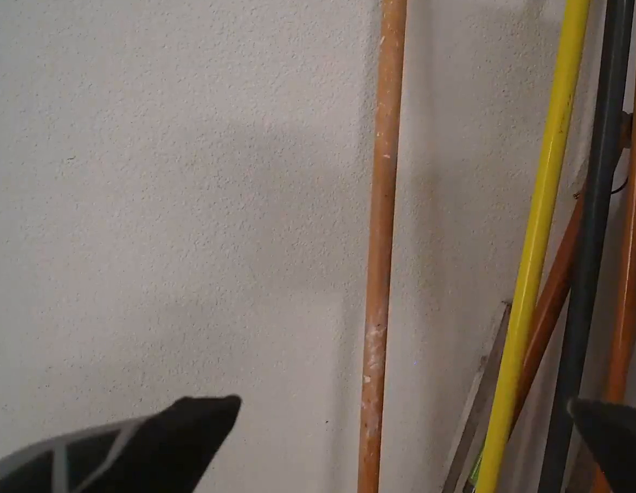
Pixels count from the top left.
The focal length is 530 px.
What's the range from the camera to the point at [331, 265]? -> 631 millimeters, roughly.
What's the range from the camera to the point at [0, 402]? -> 635 millimeters, roughly.
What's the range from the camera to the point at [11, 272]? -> 587 millimeters, roughly.
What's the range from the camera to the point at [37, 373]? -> 630 millimeters, roughly.
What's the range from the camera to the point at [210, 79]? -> 549 millimeters, roughly.
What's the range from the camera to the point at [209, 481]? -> 712 millimeters, roughly.
